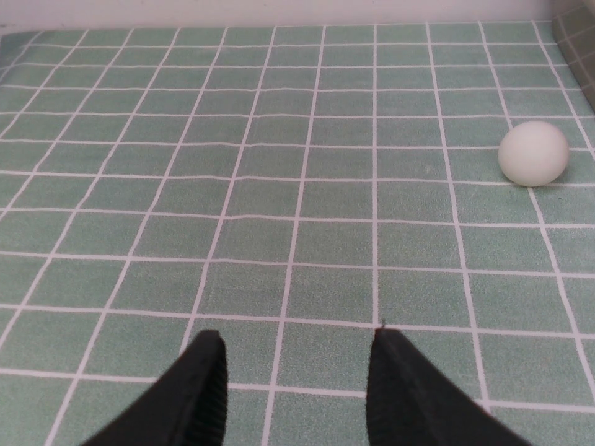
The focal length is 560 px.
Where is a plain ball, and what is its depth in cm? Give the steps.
Position in the image: (535, 147)
Opposite edges: (533, 121), (533, 186)
Size in pixels = 186 - 121 = 65 px
True size ≈ 4.0 cm
Depth = focal length × true size / size in pixels = 560 × 4.0 / 65 = 34.5 cm
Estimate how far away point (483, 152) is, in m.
0.389
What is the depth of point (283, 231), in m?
0.343
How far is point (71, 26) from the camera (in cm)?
57.8
